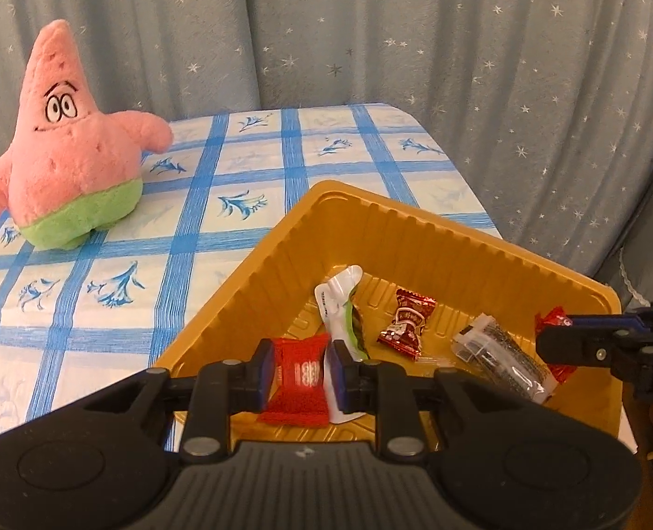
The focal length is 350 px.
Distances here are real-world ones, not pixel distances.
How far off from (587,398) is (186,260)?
13.95 inches

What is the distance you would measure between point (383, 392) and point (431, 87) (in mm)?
673

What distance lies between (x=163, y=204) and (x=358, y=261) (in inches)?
9.34

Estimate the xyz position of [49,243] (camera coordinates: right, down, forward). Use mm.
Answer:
(-289, -22, 280)

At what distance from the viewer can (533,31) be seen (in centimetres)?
52.0

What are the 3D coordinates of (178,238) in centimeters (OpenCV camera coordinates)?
(-15.0, -2.7, 33.1)

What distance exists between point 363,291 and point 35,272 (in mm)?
357

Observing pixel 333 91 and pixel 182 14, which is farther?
pixel 333 91

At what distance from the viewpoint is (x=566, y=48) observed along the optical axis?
0.51m

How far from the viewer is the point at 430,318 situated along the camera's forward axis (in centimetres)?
26.9

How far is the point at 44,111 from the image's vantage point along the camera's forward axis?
23.4cm

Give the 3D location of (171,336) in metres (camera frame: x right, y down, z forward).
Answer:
(-0.124, 0.058, 0.257)

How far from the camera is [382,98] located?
1.972 ft

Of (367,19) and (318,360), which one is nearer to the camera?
(318,360)

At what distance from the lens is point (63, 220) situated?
0.27m

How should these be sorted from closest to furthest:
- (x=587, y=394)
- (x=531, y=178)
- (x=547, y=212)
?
(x=587, y=394) → (x=531, y=178) → (x=547, y=212)

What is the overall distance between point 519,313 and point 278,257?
193 millimetres

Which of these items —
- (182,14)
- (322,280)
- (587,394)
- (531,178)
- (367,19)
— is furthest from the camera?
(531,178)

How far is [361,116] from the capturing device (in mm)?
529

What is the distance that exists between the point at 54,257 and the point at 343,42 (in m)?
0.57

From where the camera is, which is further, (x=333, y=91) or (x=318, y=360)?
(x=333, y=91)

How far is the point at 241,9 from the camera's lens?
42.3cm

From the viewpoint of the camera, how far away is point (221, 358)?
0.20 m
